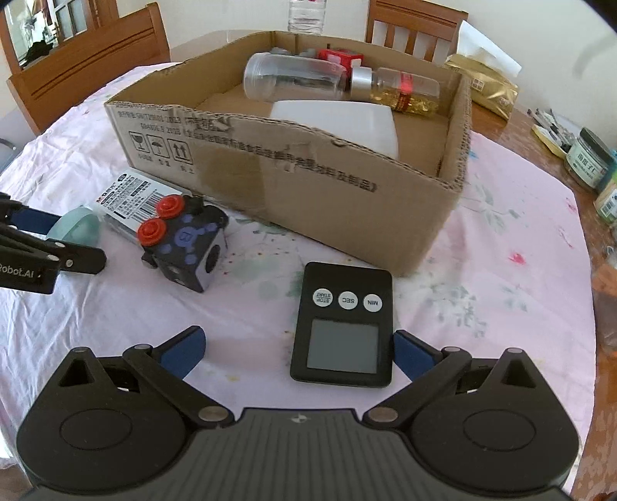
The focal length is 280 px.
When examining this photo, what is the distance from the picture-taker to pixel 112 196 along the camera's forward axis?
0.192 metres

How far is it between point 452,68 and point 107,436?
1.714ft

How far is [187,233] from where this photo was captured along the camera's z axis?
15.1 centimetres

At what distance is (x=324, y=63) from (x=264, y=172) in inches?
6.20

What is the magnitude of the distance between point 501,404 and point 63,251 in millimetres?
202

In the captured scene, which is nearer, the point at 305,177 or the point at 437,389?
the point at 437,389

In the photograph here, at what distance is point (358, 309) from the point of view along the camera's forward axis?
14.9cm

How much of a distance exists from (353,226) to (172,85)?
21.3cm

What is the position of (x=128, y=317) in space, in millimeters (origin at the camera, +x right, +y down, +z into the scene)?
(-104, 33, 151)

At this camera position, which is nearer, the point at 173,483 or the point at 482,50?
the point at 173,483

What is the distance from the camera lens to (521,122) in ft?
1.084

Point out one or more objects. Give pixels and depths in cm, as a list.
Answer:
- cardboard box (308, 180): 13.6 cm
- black timer (343, 326): 14.5 cm

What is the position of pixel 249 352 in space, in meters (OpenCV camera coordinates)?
(-0.026, 0.046, 0.144)

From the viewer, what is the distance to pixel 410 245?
0.447 feet

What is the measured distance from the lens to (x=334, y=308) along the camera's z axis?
150mm

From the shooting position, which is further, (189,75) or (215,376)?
(189,75)

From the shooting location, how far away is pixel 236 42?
242 millimetres

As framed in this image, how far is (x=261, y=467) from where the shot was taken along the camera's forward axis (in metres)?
0.041
